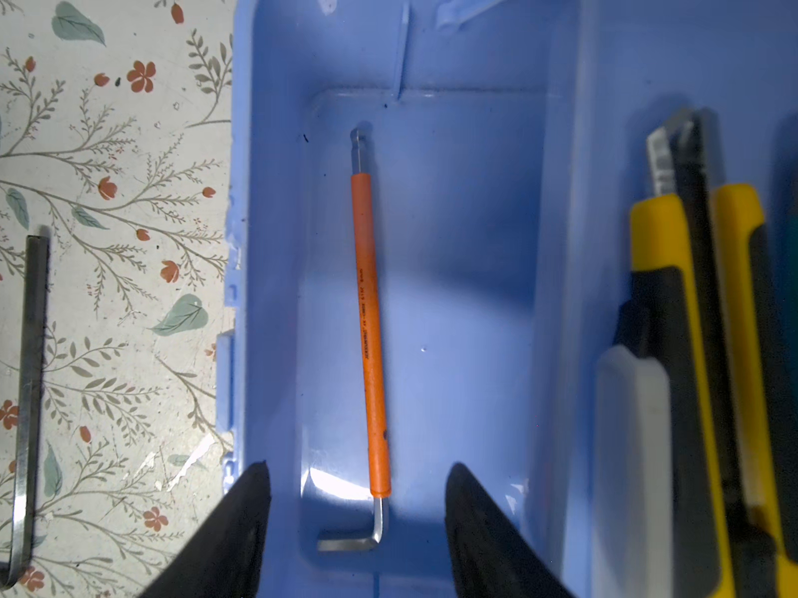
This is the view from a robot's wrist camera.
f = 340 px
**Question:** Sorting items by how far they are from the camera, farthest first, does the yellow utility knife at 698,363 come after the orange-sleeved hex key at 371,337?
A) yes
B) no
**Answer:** A

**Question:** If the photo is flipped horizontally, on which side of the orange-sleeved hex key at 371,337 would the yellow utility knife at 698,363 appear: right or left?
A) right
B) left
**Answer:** B

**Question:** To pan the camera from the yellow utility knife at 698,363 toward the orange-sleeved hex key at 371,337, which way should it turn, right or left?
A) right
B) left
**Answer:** B

